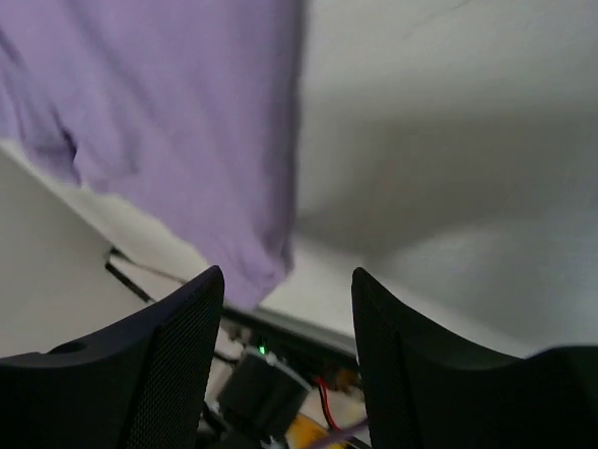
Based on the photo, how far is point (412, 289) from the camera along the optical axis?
0.133 meters

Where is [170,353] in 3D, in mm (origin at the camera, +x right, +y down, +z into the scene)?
(-29, 29, 88)

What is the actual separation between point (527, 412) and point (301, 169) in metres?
0.086

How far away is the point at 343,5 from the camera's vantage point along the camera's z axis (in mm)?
67

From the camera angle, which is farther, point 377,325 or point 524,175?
point 377,325

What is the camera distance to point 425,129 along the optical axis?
78 mm

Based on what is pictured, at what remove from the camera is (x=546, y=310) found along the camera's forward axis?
0.332 ft

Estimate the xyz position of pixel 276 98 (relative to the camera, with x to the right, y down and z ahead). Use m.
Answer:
(-0.005, -0.030, 0.096)

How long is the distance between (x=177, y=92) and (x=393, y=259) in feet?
0.275

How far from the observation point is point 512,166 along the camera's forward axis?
0.074 m

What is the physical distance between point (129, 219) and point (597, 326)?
283 mm

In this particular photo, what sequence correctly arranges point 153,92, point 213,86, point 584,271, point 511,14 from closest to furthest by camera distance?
point 511,14, point 584,271, point 213,86, point 153,92

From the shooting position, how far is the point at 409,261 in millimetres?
120

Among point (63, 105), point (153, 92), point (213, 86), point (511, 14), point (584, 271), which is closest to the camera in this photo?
point (511, 14)

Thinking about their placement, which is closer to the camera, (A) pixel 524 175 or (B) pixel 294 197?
(A) pixel 524 175

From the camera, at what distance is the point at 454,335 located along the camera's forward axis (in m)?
0.085

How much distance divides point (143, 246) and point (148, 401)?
29.3cm

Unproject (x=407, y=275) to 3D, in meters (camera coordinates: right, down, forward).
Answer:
(0.035, 0.017, 0.128)

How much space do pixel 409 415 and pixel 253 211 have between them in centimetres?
10.0

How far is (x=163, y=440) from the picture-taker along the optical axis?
0.278 feet

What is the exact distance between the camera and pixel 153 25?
0.336ft

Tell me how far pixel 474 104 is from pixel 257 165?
7.2 centimetres

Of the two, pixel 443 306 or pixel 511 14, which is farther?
pixel 443 306
